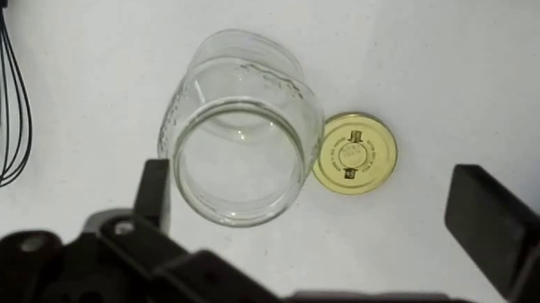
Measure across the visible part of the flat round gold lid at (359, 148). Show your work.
Real size ~ 6.6 cm
Opposite edges: (346, 195), (369, 114)
Size in pixels = sqrt((369 - 346)**2 + (195 - 114)**2) = 84 px
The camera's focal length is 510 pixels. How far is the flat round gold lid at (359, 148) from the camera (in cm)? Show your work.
Distance = focal length * real size / size in pixels = 510 * 6.6 / 84 = 40.1 cm
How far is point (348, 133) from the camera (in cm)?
38.7
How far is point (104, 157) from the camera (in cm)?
41.7
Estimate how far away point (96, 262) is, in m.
0.110
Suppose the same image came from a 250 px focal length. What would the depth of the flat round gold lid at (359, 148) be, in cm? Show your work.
Distance = focal length * real size / size in pixels = 250 * 6.6 / 84 = 19.6 cm
